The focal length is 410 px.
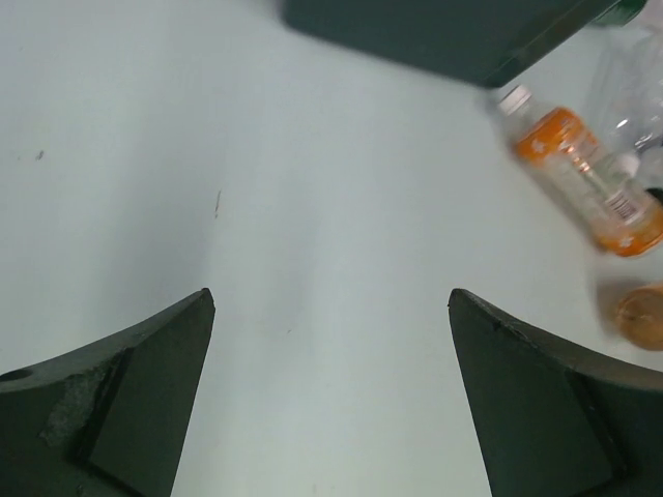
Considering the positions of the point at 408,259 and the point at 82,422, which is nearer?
the point at 82,422

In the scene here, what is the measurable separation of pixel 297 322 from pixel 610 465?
290 millimetres

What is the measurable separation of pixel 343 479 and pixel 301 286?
162 mm

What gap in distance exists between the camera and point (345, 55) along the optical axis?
416 mm

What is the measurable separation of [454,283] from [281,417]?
203 mm

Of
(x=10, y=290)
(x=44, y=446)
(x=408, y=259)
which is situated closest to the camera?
(x=44, y=446)

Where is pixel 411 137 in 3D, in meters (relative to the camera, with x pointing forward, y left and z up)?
(0.418, -0.079, 0.119)

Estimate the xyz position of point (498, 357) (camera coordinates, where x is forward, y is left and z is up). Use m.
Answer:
(0.105, -0.043, -0.028)

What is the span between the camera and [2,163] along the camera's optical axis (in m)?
0.306

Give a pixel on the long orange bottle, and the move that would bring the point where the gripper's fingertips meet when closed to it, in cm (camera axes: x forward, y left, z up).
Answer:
(585,186), offset (26.3, -26.0, 8.4)

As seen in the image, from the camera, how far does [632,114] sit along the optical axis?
519 millimetres

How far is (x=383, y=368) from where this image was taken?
357 mm

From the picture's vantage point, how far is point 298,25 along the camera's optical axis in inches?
15.36

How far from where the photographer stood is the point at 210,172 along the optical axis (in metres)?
0.350

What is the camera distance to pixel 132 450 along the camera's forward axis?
0.091 metres

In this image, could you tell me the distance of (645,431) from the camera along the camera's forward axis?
0.183 feet

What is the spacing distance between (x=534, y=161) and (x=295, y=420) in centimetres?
35.4

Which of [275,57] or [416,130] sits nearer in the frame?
[275,57]
